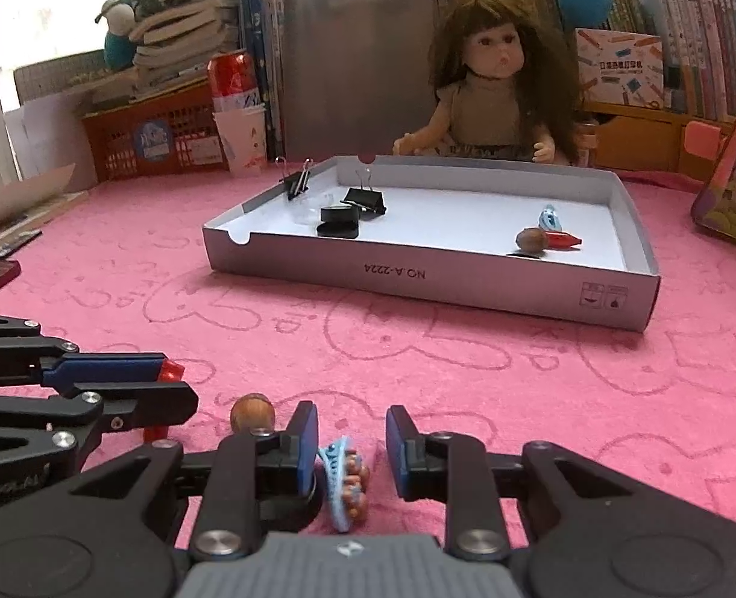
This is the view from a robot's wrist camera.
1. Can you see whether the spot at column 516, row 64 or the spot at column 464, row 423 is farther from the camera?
the spot at column 516, row 64
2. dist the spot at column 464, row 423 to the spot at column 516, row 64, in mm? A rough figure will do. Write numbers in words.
four hundred fourteen millimetres
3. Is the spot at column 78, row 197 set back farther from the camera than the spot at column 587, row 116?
yes
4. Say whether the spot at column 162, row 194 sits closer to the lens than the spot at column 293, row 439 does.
no
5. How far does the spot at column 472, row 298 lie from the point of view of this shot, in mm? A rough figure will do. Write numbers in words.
two hundred fifty-three millimetres
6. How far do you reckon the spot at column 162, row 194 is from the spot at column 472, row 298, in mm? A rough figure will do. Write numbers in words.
five hundred six millimetres
